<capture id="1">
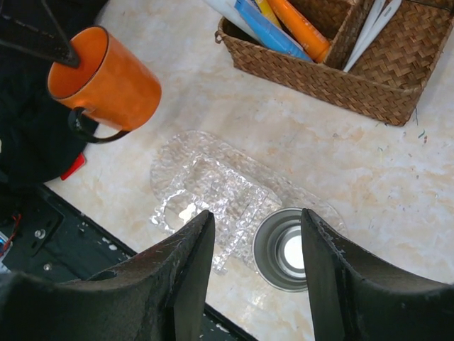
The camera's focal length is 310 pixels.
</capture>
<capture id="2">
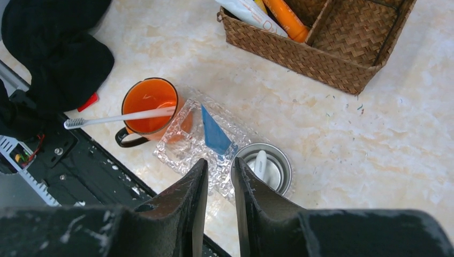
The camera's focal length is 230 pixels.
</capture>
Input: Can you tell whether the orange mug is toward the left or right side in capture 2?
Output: Left.
